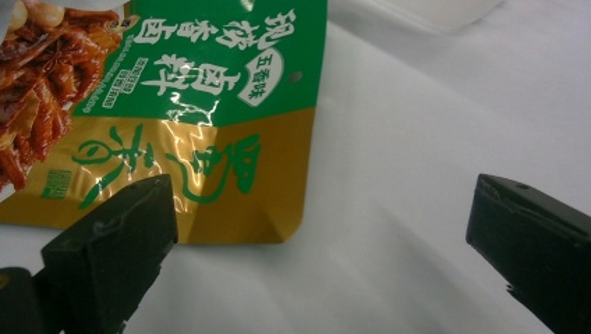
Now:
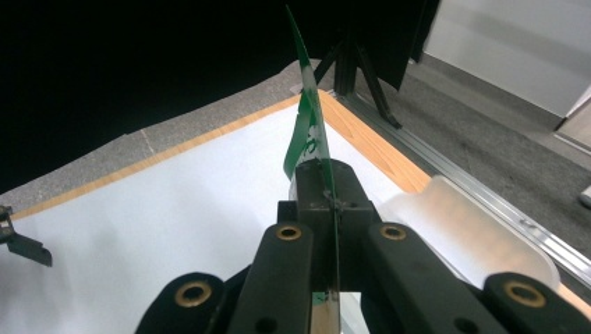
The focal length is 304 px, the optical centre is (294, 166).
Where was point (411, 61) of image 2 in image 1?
out of view
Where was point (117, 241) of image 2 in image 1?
out of view
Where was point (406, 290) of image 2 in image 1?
on the gripper
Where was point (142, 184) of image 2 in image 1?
out of view
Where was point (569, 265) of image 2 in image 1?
out of view
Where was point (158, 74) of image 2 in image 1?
out of view
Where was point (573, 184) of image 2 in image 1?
out of view
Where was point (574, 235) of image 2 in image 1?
out of view
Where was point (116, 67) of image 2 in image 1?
out of view
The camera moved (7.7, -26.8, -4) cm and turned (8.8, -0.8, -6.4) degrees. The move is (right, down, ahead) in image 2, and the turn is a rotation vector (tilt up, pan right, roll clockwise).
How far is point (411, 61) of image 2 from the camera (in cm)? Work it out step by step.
Same point in image 1: out of view, so can't triangulate
Depth by eye ≈ 177.1 cm
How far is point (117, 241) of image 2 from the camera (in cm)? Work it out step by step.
Same point in image 1: out of view, so can't triangulate
Depth by eye ≈ 36.3 cm
